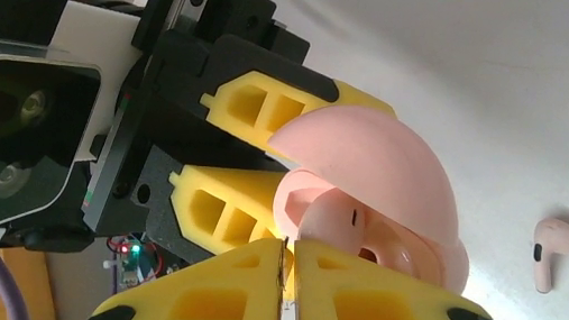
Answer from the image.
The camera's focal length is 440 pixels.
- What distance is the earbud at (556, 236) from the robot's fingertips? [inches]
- Straight-line range from the fingertips to the earbud at (556, 236): 5.9 in.
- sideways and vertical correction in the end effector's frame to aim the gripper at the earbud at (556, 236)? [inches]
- In gripper coordinates, pointing the fingers straight at the earbud at (556, 236) calls for a shift of 4.5 in to the right and 2.5 in down.
